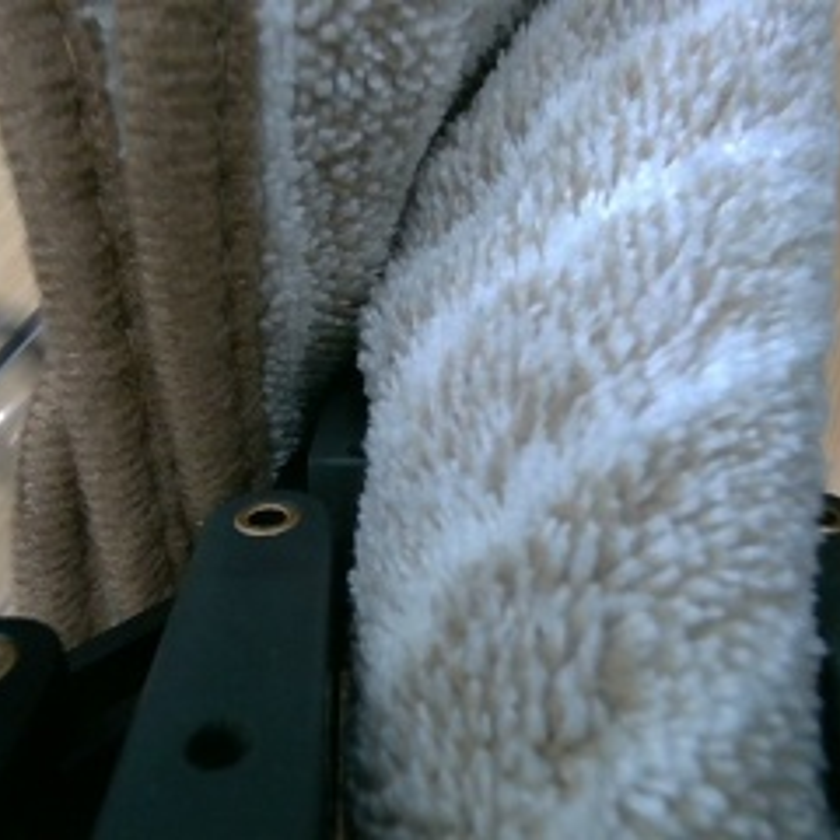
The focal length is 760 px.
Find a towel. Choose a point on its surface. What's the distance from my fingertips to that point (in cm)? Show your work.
Where the fingertips would meet: at (513, 463), depth ~ 11.2 cm
Towel: at (596, 323), depth ~ 6.9 cm
Ahead = object depth - fingertip depth = 6.9 - 11.2 = -4.3 cm
Right of the fingertips ~ 0.3 cm
Down from the fingertips ~ -1.5 cm
Total distance = sqrt(ahead**2 + right**2 + down**2) = sqrt((-4.3)**2 + 0.3**2 + (-1.5)**2) = 4.6 cm
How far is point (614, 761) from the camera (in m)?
0.055
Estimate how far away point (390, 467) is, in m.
0.077
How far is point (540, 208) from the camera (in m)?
0.076
